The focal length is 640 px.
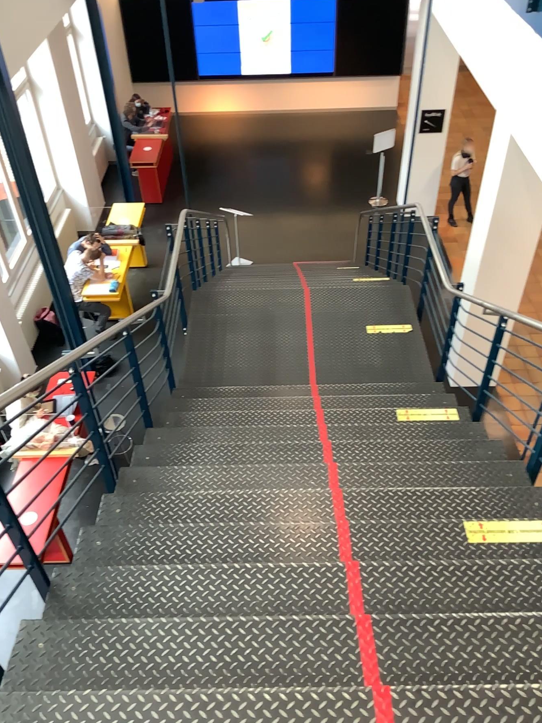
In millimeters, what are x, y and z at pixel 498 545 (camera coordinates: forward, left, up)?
(2659, -935, -756)

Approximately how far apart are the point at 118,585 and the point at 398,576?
105 cm

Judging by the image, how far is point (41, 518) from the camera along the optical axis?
94.5 inches

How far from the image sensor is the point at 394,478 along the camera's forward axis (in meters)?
3.34

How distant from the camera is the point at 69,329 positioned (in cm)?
294

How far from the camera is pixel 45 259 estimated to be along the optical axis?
2.75 metres

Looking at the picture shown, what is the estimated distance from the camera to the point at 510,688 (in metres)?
1.85

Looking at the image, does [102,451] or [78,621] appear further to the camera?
[102,451]

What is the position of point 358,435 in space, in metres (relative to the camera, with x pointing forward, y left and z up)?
(4.02, -0.55, -0.46)

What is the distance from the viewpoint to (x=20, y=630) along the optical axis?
6.99 feet

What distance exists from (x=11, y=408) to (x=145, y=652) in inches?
35.6

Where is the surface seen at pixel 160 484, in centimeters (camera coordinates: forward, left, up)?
(335, 57, -64)

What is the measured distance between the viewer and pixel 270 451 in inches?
149

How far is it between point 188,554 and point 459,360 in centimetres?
274

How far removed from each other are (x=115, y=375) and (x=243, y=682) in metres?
2.04

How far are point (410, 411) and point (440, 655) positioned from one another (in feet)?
8.08

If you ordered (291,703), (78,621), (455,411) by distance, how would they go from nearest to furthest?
1. (291,703)
2. (78,621)
3. (455,411)

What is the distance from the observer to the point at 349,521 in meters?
2.95

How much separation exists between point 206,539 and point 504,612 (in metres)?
1.20

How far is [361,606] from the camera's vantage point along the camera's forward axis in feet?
7.55

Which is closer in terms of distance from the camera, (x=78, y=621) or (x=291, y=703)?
(x=291, y=703)

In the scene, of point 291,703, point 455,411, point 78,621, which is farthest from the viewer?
point 455,411
